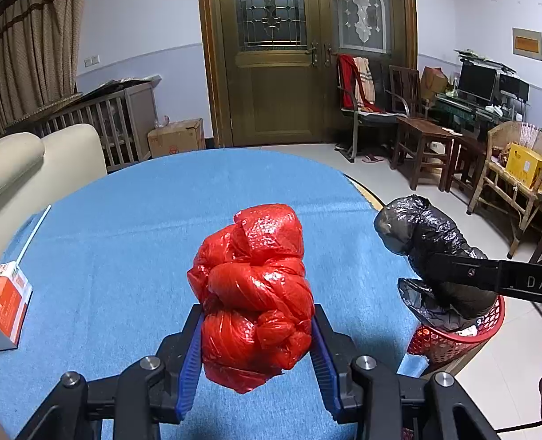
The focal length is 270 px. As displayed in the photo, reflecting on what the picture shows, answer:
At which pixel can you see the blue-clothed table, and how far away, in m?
[130,220], 0.499 m

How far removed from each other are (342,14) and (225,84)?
1418mm

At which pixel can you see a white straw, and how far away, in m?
(33,234), 0.471 m

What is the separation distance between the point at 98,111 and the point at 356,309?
225.6cm

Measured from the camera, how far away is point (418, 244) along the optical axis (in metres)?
0.19

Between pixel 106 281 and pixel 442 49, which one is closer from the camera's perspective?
pixel 106 281

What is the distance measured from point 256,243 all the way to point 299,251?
0.80 inches

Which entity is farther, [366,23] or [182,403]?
[366,23]

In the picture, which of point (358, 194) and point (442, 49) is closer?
point (358, 194)

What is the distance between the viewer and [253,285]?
9.1 cm

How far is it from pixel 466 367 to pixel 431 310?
0.94 metres

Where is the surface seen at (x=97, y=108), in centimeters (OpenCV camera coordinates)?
(-133.8, -91.8, 170.4)

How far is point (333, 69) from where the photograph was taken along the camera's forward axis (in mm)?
2419

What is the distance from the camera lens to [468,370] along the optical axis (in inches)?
27.46

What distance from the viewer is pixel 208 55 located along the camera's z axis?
2197 millimetres

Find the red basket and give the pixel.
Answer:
(458, 338)

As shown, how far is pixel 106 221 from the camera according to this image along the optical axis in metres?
0.50

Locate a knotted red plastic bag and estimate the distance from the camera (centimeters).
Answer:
[255,287], 9.1 centimeters

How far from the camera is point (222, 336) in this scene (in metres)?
0.09

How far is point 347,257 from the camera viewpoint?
38.9cm

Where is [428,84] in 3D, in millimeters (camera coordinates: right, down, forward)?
(1664, -1443, 2251)
